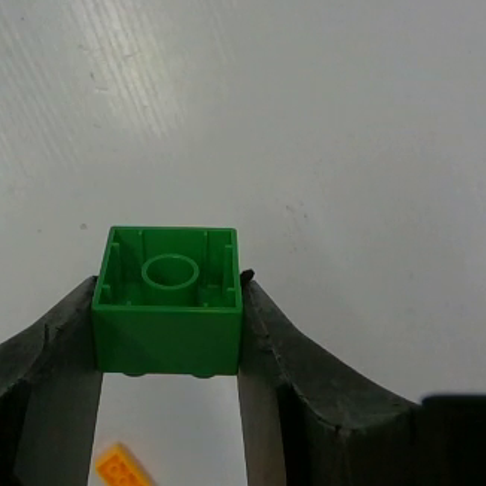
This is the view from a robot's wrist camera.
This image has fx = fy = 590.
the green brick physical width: 1.3 inches
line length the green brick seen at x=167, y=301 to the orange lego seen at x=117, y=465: 8.3 inches
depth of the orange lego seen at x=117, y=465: 12.1 inches
